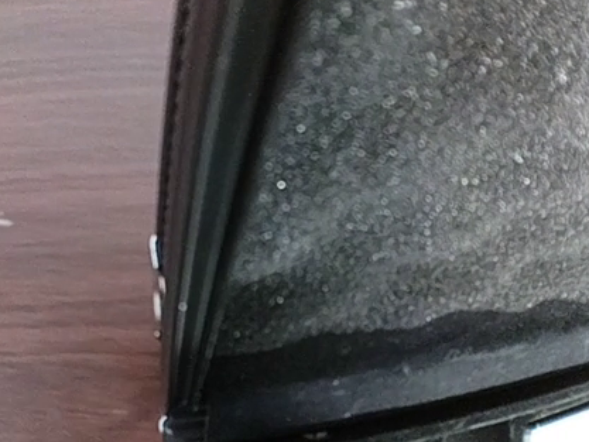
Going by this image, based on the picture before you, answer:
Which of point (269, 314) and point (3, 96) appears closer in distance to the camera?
point (269, 314)

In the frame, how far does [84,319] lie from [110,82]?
7.2 cm

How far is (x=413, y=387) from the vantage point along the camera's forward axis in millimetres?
108

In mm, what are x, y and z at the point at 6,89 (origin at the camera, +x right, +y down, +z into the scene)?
(-87, -43, 124)

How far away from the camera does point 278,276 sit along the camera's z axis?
85 mm

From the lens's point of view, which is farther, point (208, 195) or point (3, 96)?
point (3, 96)

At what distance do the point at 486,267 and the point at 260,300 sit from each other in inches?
2.07

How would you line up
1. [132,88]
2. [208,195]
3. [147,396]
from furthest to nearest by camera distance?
[132,88], [147,396], [208,195]

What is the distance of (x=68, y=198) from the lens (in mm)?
121

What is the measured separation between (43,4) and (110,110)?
0.05 m

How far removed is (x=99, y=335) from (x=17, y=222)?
3.9cm

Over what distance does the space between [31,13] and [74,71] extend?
1.23 inches

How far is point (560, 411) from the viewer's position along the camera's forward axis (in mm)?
122

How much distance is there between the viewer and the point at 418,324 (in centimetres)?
10.6

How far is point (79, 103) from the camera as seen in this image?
0.13m

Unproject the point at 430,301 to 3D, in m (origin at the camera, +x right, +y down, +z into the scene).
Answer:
(0.031, 0.018, 0.103)

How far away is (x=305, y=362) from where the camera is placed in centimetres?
10.1

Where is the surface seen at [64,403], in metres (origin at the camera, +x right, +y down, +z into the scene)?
(-0.059, 0.045, 0.105)

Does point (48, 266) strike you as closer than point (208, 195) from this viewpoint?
No

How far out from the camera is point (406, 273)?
9.5 centimetres

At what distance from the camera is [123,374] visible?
0.11 metres

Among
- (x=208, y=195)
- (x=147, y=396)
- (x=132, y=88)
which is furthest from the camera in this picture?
(x=132, y=88)
